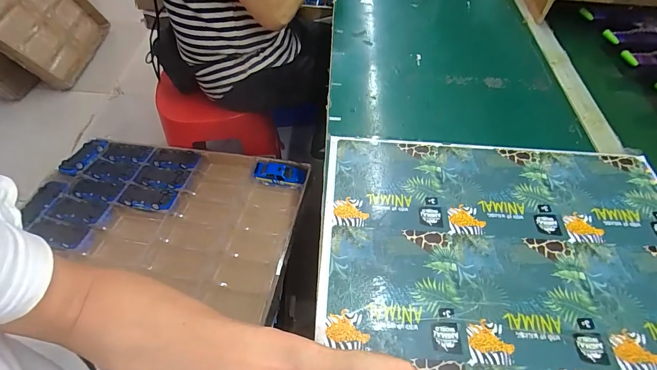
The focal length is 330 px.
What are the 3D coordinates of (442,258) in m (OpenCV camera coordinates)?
(0.133, 0.086, 0.387)

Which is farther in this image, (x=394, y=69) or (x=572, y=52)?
(x=572, y=52)

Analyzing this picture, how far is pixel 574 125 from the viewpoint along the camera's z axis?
20.23 inches

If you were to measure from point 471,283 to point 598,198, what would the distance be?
22.7 centimetres

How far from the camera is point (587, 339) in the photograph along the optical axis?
0.341 meters

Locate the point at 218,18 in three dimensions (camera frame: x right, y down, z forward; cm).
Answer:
(-22.6, -34.1, 68.2)

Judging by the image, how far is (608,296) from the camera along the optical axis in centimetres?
36.7

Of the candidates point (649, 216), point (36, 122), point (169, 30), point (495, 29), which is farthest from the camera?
point (36, 122)

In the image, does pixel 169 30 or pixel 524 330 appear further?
pixel 169 30

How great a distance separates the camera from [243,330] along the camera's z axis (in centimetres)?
29.3

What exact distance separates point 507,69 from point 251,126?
618mm

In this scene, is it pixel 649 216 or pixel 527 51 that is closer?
pixel 649 216

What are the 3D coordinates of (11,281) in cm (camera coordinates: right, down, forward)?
(-23.0, 7.0, 24.2)

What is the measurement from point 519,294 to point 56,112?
2086 millimetres

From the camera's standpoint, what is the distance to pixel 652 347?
338 mm

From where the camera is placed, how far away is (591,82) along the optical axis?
63.8 cm

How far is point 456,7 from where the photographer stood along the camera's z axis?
687 mm

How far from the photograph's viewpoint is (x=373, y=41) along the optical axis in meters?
0.635

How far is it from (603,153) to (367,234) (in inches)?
14.68

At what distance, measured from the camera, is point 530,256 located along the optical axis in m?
0.391

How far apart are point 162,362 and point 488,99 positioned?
563 mm

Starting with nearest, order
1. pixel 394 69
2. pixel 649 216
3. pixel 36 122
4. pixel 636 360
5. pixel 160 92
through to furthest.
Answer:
pixel 636 360 < pixel 649 216 < pixel 394 69 < pixel 160 92 < pixel 36 122

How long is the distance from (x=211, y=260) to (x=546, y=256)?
0.623 metres
